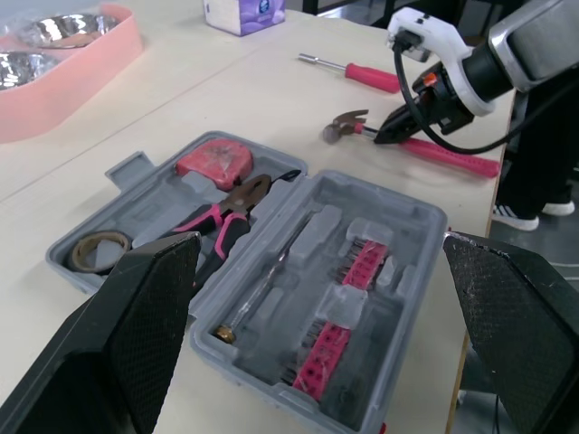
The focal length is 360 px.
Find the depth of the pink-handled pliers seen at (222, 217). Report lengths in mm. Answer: around 290 millimeters
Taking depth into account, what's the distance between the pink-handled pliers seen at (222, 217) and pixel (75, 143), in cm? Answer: around 20.7 centimeters
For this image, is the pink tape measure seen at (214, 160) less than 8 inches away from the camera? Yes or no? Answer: no
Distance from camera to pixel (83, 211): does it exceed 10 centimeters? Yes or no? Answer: yes
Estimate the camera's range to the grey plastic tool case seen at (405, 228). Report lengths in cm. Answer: around 29.2 centimeters
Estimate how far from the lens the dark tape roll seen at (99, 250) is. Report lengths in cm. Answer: around 26.5 centimeters
